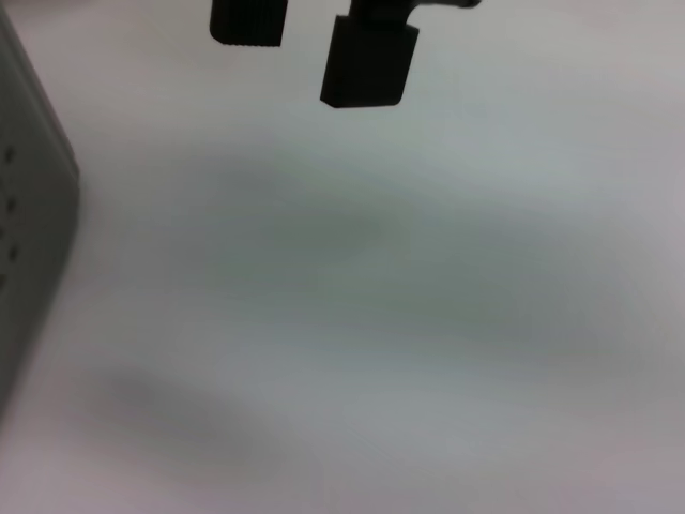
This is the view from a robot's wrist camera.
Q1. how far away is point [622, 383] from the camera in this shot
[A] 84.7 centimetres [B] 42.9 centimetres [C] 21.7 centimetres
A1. [C]

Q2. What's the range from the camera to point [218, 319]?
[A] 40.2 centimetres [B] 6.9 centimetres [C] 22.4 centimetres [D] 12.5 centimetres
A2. [C]

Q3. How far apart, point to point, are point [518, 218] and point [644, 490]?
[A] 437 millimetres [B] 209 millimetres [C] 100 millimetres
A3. [C]

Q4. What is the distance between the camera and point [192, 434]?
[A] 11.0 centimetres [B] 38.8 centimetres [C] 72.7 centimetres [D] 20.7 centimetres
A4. [D]

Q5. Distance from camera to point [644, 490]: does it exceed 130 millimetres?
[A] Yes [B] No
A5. [A]

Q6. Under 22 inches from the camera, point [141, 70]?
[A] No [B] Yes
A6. [B]

